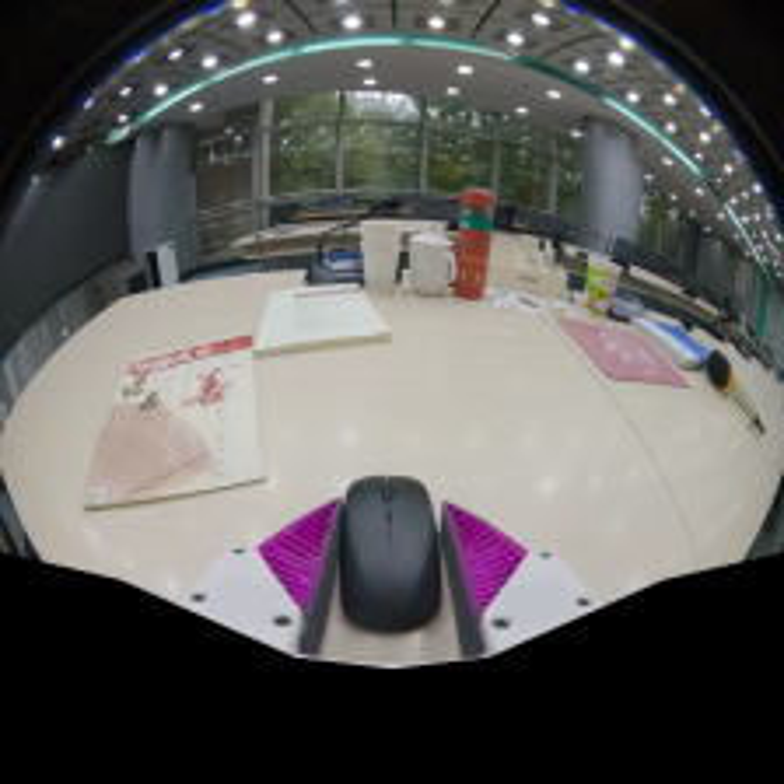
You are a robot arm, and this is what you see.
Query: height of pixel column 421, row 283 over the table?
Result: About 2.5 centimetres.
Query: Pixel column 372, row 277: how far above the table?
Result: About 3.5 centimetres.
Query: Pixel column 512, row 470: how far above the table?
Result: About 0.0 centimetres.
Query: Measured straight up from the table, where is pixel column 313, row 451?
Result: About 0.0 centimetres.
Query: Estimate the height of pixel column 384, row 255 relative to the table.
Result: About 7.8 centimetres.
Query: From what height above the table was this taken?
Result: About 18.8 centimetres.
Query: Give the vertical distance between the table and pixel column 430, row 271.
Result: About 5.2 centimetres.
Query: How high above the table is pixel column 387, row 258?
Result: About 7.2 centimetres.
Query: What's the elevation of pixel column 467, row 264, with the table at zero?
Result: About 6.8 centimetres.
